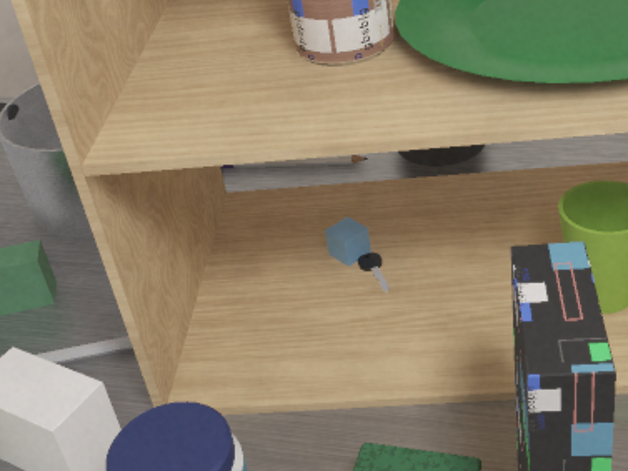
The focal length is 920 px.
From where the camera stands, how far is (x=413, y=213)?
31.29 inches

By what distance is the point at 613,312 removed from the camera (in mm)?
660

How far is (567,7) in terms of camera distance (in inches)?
23.74

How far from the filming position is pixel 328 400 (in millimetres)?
636

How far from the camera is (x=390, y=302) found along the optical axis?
2.320 ft

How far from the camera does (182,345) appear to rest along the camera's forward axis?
70.0cm

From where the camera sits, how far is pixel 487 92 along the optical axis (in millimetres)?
534

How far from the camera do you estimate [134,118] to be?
0.570 metres

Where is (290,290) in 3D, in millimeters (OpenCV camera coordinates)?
(-18, 43, 736)

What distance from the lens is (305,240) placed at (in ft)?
2.582

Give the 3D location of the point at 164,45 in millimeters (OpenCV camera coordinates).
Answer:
(-106, -135, 655)
